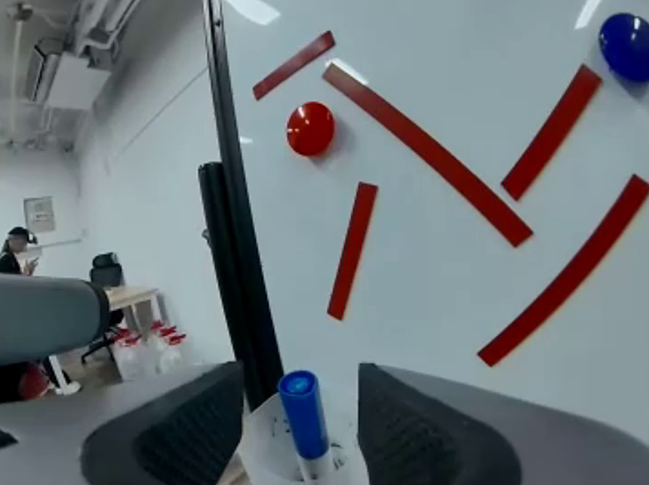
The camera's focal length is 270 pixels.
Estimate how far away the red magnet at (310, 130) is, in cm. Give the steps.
True span ≈ 3.0 cm
Edge pixels: (310, 102), (310, 157)
Span in pixels = 157 − 102 = 55 px
Distance from the camera = focal length × true span / span in pixels = 270 × 3.0 / 55 = 14.7 cm
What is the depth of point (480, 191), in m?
0.10
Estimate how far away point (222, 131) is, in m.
0.19
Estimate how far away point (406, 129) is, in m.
0.12
